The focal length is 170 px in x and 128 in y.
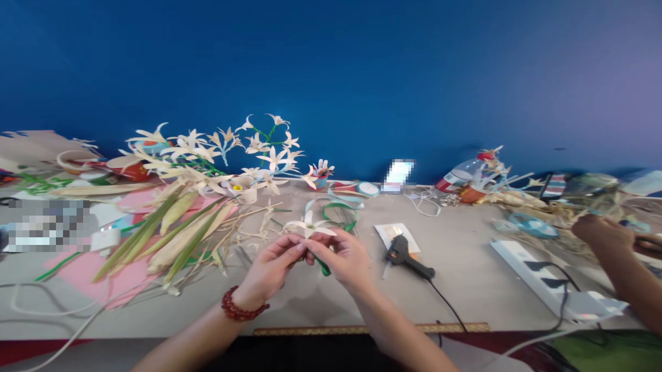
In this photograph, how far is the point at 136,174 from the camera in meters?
0.457

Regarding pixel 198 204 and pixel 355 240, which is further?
pixel 198 204

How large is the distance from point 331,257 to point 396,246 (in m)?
0.263

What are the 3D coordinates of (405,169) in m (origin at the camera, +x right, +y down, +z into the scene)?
(0.231, -0.070, 0.567)

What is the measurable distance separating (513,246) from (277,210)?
648mm

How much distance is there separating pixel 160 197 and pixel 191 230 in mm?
173

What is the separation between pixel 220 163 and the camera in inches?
16.06

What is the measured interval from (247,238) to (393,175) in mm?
497

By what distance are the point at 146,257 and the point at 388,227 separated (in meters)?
0.569

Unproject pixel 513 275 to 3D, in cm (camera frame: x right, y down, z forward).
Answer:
(43.3, 28.3, 47.1)

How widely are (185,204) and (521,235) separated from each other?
38.66 inches

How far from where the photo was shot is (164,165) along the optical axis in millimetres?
231

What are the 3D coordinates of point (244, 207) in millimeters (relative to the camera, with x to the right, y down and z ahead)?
(-252, 84, 472)

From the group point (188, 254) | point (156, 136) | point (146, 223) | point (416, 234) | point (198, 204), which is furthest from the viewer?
point (416, 234)

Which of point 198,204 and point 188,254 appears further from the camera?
point 198,204

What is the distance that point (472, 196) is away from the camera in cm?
63.6

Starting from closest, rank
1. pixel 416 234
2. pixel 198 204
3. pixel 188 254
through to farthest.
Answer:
1. pixel 188 254
2. pixel 198 204
3. pixel 416 234

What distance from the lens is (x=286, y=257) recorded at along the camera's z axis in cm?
24.6

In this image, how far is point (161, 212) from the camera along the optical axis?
15.10 inches

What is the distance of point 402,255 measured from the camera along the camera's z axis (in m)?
0.428

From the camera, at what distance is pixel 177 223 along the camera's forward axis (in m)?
0.385

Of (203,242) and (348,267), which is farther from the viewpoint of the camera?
(203,242)

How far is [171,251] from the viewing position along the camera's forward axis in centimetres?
31.6
